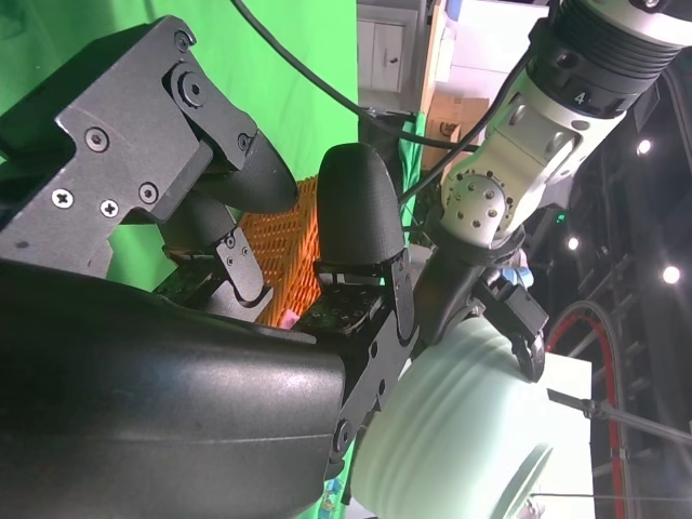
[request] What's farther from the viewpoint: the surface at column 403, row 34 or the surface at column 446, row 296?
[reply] surface at column 403, row 34
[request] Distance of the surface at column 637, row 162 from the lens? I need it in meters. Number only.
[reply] 4.16
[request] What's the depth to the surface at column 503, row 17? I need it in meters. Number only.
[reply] 2.14
